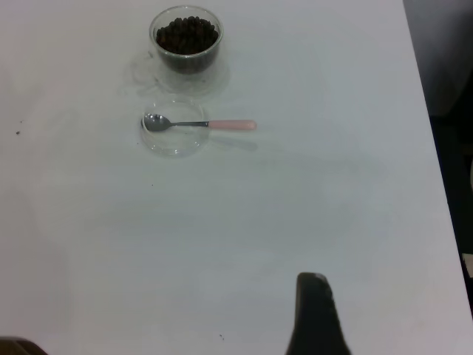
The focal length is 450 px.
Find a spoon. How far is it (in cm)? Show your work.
Pixel: (155, 122)
Opposite edges: (142, 121), (255, 129)
Apparent size = √((255 − 142)² + (129 − 121)²) = 113 px
Real size ≈ 13.9 cm
Depth = focal length × real size / apparent size = 450 × 13.9 / 113 = 55.4 cm
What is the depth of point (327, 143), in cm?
55.1
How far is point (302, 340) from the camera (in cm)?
9.2
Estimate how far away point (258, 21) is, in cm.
65.1
